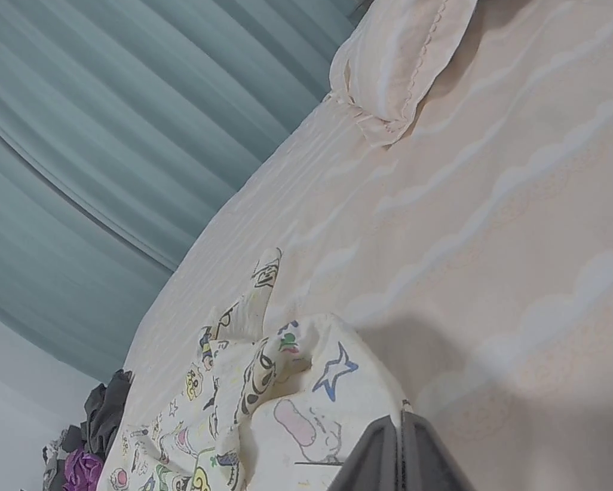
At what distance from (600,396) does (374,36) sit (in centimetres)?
41.4

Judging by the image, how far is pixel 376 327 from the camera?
16.8cm

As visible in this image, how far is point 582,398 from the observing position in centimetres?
6.7

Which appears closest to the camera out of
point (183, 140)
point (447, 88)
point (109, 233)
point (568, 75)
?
point (568, 75)

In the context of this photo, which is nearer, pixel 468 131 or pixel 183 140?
pixel 468 131

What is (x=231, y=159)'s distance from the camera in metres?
1.518

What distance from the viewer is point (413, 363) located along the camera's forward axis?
0.133 meters

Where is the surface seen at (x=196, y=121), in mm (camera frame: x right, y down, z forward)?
(-537, -572, 1422)

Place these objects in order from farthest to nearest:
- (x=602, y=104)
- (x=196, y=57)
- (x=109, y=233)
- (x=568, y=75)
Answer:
1. (x=109, y=233)
2. (x=196, y=57)
3. (x=568, y=75)
4. (x=602, y=104)

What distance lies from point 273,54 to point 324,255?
53.06 inches

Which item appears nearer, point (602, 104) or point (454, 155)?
point (602, 104)

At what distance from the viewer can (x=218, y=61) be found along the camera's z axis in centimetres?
129.2

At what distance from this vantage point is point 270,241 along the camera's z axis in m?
0.434

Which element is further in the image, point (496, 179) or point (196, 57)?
point (196, 57)

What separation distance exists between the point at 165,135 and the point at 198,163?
0.700 ft

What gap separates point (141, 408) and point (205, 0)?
1.485 m

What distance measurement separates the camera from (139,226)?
5.520ft

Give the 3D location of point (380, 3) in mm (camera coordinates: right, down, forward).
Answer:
(77, -314, 333)

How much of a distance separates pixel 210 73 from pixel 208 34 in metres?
0.172

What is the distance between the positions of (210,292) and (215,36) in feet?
4.004

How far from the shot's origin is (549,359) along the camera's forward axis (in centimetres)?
8.5

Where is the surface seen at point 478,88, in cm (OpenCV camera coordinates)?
(15.5, -15.3, 24.3)

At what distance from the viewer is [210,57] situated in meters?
1.280
